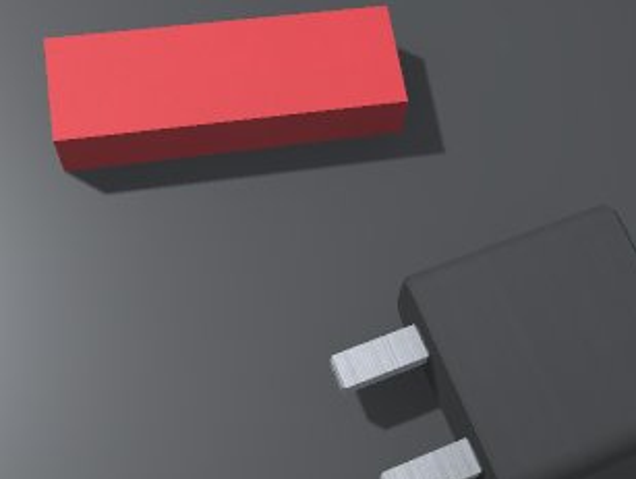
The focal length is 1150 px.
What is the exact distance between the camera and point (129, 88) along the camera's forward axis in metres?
0.217

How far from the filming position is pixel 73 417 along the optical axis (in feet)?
0.669

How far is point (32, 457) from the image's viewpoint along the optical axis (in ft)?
0.660

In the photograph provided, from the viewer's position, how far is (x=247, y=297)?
0.214 meters

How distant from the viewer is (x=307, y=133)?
8.82 inches

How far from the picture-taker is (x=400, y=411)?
0.206 m

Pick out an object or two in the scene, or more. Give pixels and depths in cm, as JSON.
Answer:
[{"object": "charger", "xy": [537, 363], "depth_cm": 19.2}, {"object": "block", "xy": [222, 88], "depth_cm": 21.8}]
